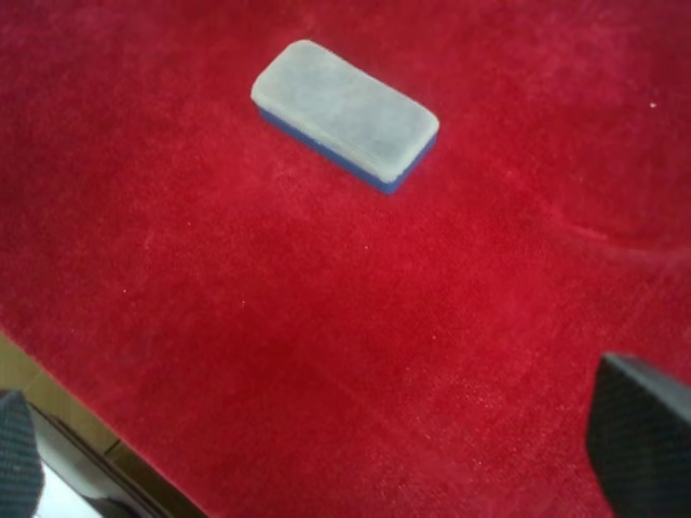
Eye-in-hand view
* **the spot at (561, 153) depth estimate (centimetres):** 40.9
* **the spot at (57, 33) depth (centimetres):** 47.2
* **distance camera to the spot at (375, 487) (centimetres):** 33.0
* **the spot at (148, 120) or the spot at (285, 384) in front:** spot at (285, 384)
